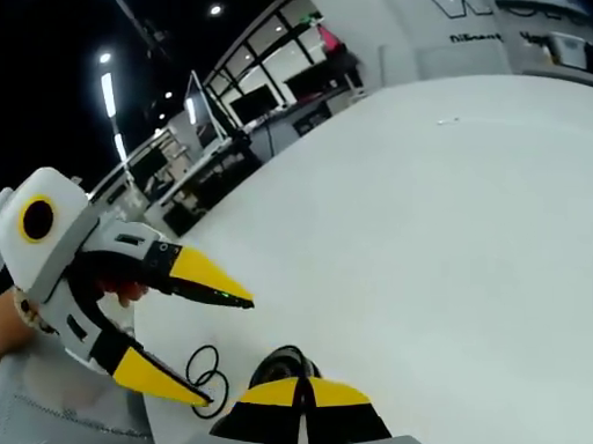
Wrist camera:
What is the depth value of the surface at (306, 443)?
9.3 cm
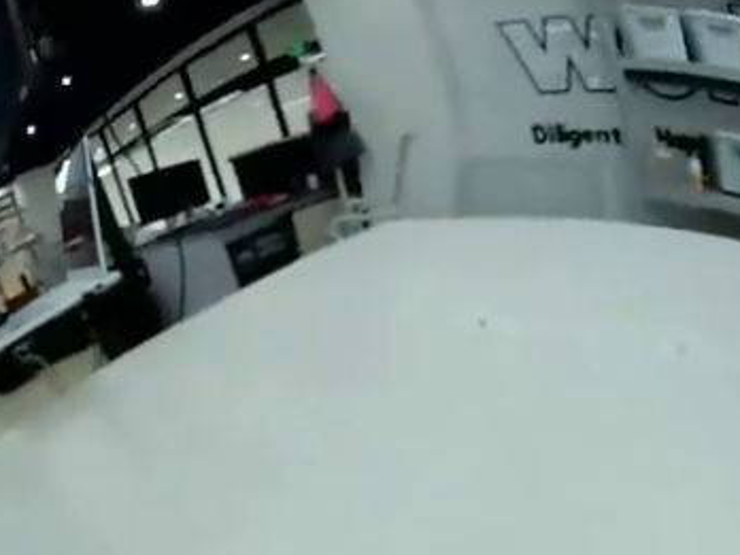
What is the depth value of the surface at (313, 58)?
323.6 cm
